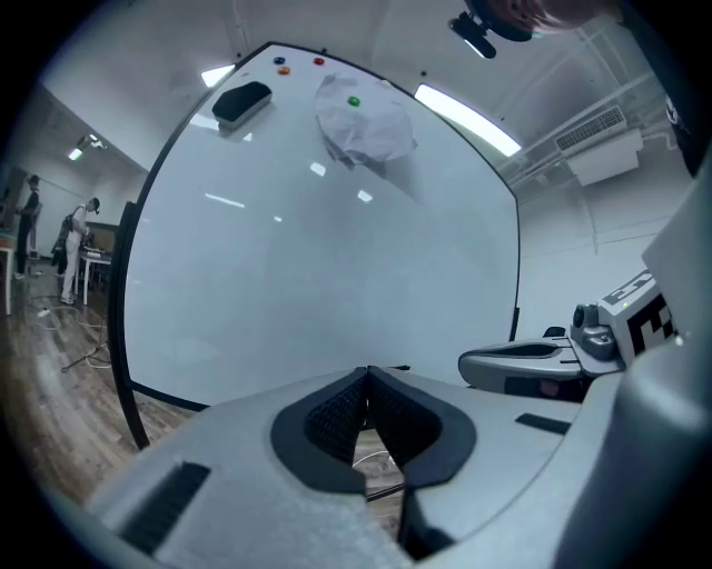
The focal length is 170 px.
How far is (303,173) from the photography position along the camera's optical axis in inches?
9.90

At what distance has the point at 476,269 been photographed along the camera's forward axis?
1.463 ft

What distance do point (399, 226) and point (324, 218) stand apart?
0.15 m

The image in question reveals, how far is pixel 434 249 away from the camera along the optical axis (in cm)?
37.1

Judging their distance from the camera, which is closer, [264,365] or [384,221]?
[264,365]

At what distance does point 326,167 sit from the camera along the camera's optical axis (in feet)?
0.87

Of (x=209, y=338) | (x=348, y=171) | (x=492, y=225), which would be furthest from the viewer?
(x=492, y=225)

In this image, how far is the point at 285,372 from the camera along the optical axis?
0.820 feet

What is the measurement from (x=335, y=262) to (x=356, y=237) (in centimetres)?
6.1

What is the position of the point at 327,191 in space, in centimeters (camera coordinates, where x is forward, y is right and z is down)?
(27.0, -5.8, -16.2)

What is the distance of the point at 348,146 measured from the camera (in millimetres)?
273

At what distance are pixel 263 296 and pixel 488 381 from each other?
29.2 centimetres

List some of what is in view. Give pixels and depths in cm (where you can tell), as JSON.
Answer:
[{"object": "crumpled white sheet", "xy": [361, 122]}, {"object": "big whiteboard", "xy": [334, 256], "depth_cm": 28.0}, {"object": "black eraser", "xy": [243, 101]}]

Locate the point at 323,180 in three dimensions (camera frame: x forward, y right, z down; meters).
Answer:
(0.266, -0.066, -0.183)

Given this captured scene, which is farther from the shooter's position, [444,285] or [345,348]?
[444,285]

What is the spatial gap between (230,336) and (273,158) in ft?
0.99

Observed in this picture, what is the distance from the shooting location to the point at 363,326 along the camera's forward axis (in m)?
0.30

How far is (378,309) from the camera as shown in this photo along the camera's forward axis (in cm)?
31.6
